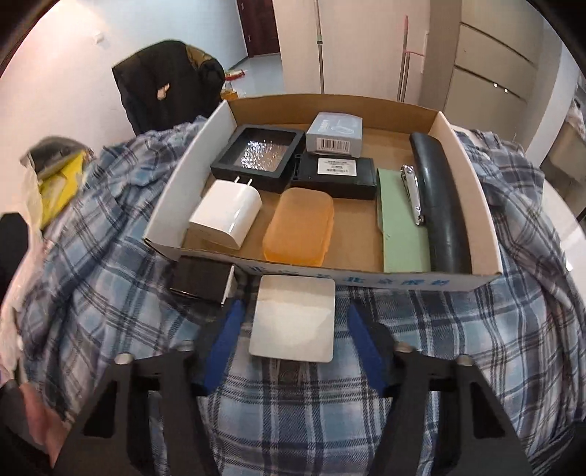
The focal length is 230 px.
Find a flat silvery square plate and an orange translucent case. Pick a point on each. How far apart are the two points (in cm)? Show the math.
Flat silvery square plate: at (293, 318), depth: about 11.8 cm
Orange translucent case: at (299, 227), depth: about 14.5 cm
Gap in the image plane: about 5.1 cm
Depth gap = 14.5 - 11.8 = 2.7 cm
Straight-line distance = sqrt(gap in the image plane^2 + depth gap^2) = sqrt(5.1^2 + 2.7^2) = 5.8 cm
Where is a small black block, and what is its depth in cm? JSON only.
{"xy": [201, 280], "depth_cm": 12.4}
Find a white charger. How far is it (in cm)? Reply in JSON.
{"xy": [227, 214], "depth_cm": 14.8}
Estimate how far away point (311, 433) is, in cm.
9.6
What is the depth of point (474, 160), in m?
0.18
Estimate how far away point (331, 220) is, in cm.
15.3
